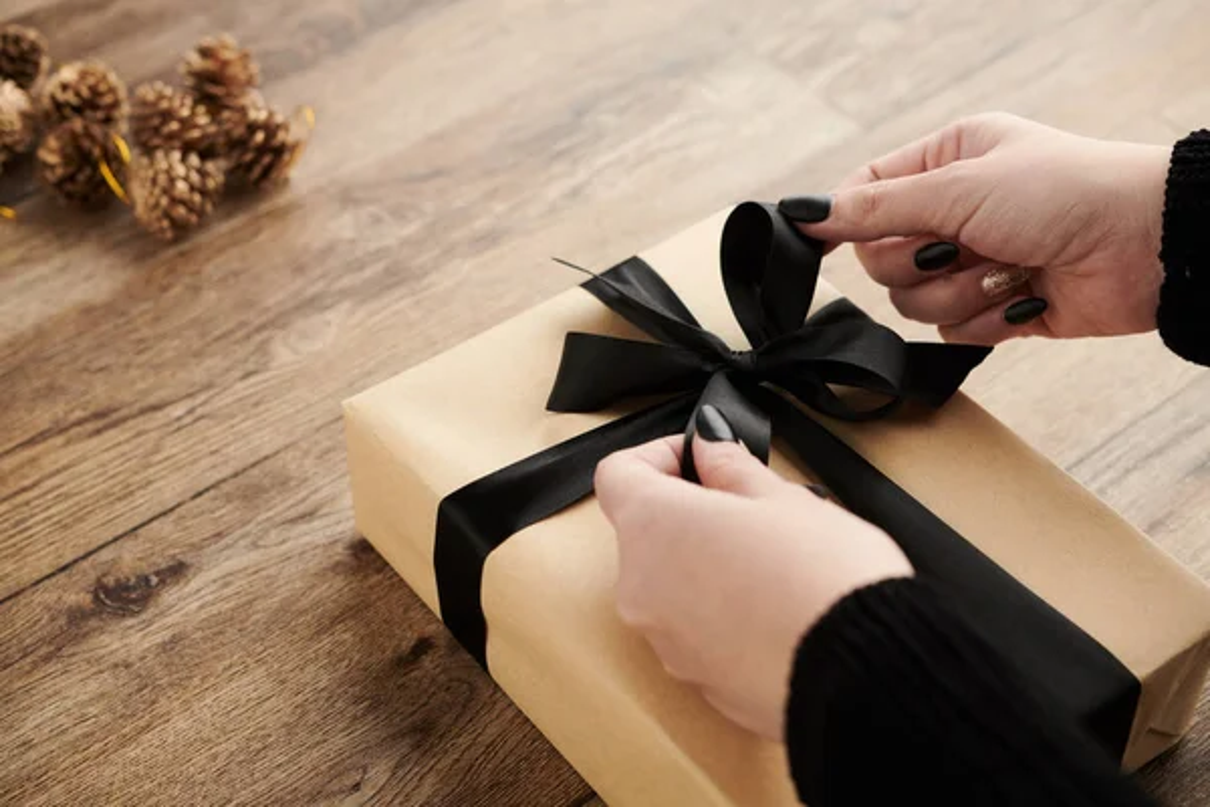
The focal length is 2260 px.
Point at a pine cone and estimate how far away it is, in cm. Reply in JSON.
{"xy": [174, 192], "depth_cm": 107.5}
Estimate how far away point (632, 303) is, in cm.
92.7
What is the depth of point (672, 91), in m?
1.190
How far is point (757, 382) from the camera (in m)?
0.906
